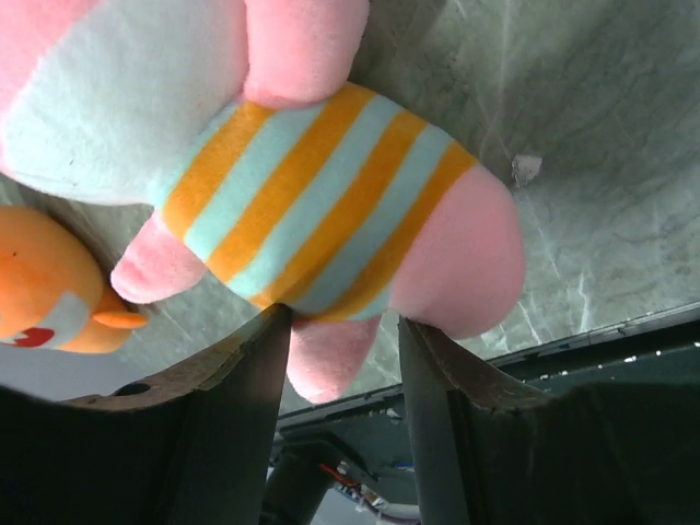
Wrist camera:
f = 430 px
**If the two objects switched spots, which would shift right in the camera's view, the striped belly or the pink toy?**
The pink toy

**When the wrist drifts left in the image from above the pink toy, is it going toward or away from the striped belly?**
Away from

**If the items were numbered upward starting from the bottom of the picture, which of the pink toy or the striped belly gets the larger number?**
The pink toy

